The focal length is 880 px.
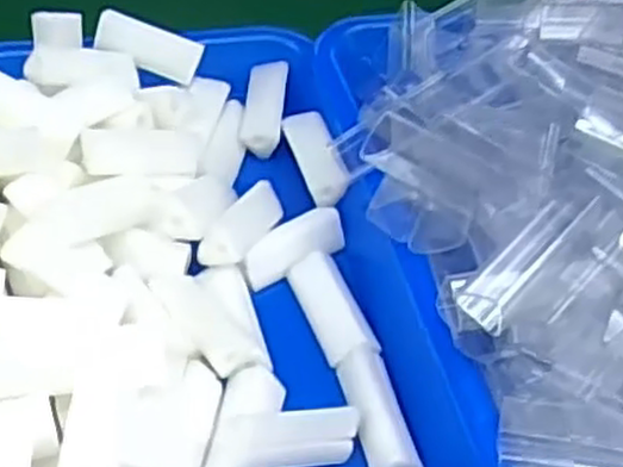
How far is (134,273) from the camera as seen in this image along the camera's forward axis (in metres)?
0.329

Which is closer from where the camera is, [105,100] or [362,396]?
[362,396]

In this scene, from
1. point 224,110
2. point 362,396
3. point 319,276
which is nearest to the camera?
point 362,396

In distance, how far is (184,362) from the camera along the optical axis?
0.298 meters

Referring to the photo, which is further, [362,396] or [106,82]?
[106,82]

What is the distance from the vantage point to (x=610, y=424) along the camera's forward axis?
0.943 ft

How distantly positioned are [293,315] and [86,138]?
10.6 centimetres

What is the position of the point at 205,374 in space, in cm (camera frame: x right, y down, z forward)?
(-3.7, 4.9, 30.4)

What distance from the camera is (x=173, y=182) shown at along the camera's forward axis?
1.135 ft

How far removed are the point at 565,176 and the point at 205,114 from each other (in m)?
0.152

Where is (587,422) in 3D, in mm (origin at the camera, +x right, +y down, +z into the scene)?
(90, 62, 290)

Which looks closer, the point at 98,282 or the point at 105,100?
the point at 98,282

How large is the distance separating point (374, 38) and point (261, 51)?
0.053 m

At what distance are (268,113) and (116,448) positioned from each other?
0.182 meters

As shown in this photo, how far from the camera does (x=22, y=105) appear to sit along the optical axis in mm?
342

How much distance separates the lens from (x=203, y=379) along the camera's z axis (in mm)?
303

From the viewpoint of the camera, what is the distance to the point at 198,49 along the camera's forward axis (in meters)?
0.398

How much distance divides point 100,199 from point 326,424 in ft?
0.390

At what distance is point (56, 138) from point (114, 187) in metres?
0.032

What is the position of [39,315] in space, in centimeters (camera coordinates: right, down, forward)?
(-9.2, 2.8, 29.8)

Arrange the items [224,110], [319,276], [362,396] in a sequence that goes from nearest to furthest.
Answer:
[362,396] < [319,276] < [224,110]

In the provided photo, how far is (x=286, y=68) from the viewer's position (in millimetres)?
413

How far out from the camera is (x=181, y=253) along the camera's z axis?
34.2 cm
